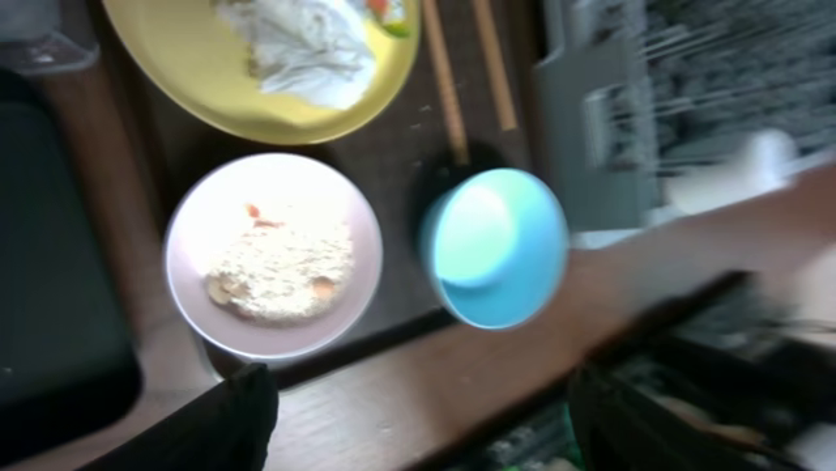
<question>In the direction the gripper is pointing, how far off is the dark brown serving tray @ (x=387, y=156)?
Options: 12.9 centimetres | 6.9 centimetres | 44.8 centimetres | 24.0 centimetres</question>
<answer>24.0 centimetres</answer>
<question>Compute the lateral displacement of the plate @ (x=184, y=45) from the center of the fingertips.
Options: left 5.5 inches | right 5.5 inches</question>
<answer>left 5.5 inches</answer>
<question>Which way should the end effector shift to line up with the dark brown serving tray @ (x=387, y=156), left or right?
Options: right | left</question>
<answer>left</answer>
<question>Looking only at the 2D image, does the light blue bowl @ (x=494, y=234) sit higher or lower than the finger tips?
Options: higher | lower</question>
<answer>higher</answer>
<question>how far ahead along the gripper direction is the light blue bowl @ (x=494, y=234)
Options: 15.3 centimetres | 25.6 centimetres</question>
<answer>25.6 centimetres</answer>
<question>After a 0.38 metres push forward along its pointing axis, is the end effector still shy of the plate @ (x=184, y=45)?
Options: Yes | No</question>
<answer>No</answer>
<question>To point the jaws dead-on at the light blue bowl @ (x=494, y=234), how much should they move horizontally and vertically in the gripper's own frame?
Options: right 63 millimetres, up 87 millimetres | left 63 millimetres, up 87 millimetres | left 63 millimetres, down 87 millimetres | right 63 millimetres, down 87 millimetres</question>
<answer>right 63 millimetres, down 87 millimetres</answer>
